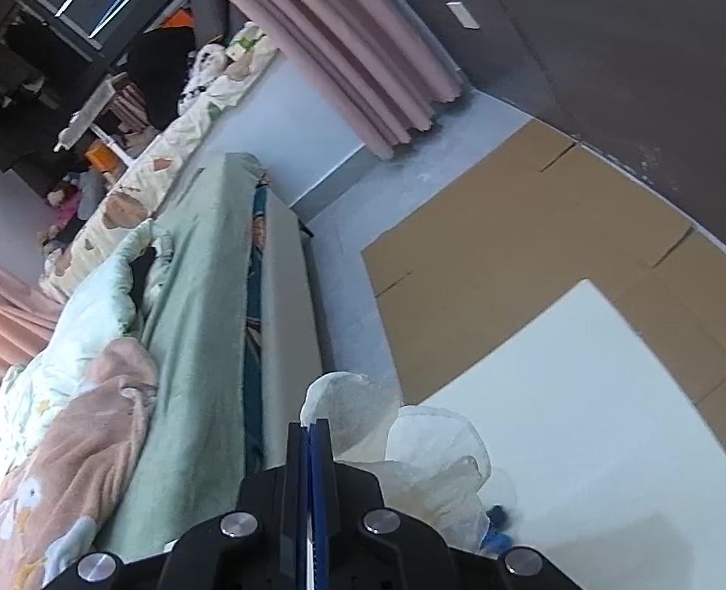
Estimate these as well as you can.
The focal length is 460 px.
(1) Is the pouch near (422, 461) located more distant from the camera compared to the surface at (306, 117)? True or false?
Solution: false
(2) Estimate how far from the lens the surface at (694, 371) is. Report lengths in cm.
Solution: Estimated at 57.1 centimeters.
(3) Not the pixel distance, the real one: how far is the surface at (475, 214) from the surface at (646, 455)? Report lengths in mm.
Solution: Best guess: 1041 millimeters.
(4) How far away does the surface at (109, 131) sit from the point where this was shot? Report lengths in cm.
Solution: I'd say 162.3 centimeters.
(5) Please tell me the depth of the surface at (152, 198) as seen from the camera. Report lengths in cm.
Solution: That's 167.2 centimeters.
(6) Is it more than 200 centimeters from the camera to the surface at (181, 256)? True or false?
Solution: false
